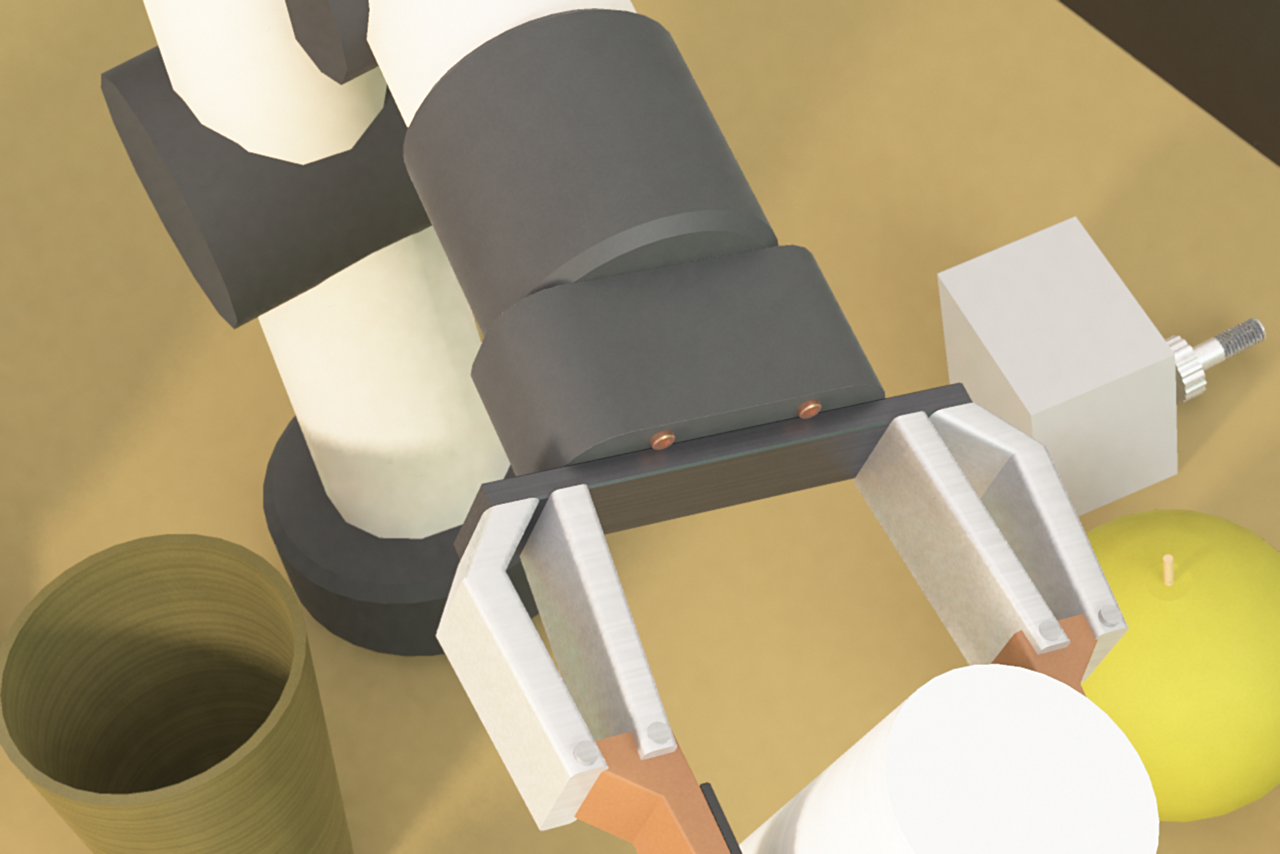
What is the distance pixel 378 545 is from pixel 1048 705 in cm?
35.7

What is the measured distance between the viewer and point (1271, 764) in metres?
0.761

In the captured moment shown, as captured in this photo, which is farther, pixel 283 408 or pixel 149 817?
pixel 283 408

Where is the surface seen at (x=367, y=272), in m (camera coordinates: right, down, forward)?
(-0.071, -0.040, 0.773)

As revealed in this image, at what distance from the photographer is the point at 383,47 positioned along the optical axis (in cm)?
64.1

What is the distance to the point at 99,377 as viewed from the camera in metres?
0.965

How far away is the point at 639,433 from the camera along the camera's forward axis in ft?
1.894

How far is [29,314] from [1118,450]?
0.369 m

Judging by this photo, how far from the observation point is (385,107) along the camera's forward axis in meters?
0.737

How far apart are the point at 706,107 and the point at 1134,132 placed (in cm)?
36.9

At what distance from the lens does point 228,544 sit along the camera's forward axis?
0.774 meters

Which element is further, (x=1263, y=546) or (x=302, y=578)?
(x=302, y=578)

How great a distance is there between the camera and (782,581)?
872mm

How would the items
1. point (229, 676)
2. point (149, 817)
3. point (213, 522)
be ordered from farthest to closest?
point (213, 522)
point (229, 676)
point (149, 817)

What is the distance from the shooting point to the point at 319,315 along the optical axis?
2.568ft

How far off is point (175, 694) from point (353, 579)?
65mm

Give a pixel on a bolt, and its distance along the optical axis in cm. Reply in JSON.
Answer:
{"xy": [1210, 355], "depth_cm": 88.4}

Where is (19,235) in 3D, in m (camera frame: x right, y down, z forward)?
(-0.212, -0.065, 1.011)
